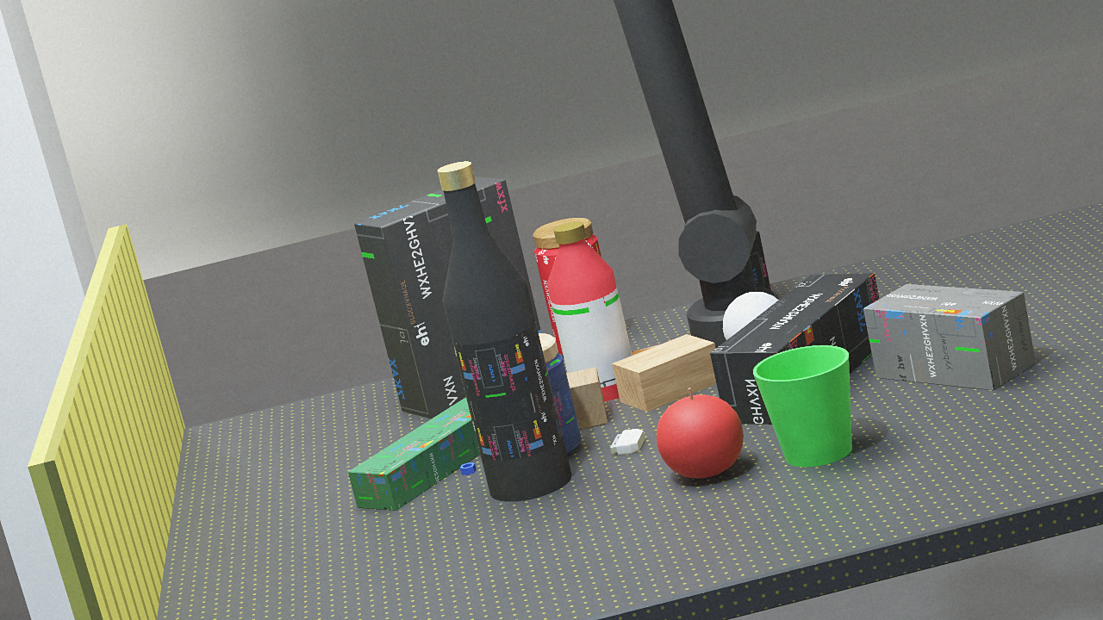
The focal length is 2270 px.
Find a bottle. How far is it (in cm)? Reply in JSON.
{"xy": [499, 354], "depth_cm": 197.6}
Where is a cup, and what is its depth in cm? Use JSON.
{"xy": [808, 403], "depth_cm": 191.4}
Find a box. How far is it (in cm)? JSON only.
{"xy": [416, 461], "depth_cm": 208.4}
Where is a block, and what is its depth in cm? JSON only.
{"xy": [665, 373], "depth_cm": 217.0}
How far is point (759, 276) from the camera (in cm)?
238.4
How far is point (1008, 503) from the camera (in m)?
1.78
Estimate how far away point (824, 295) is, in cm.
215.4
